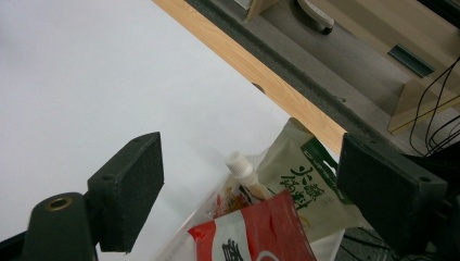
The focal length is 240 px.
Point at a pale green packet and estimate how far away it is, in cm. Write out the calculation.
Location: (293, 169)
Endpoints: (273, 142), (344, 227)
Size in the image = √((344 - 273)² + (227 - 142)²) = 111 px
True size ≈ 12.1 cm
Depth = focal length · true size / size in the image = 240 · 12.1 / 111 = 26.2 cm
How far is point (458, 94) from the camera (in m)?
1.09
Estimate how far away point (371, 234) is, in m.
1.10
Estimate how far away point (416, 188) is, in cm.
6.3
